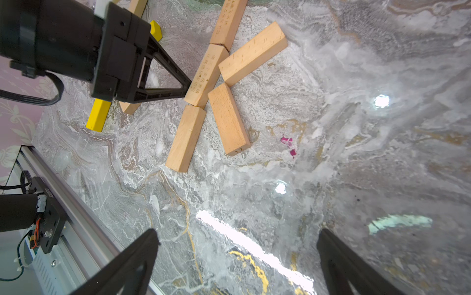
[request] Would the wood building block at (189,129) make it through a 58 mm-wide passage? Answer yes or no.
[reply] yes
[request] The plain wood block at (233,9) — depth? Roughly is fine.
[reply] 203 mm
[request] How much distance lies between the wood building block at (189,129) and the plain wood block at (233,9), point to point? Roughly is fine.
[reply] 147 mm
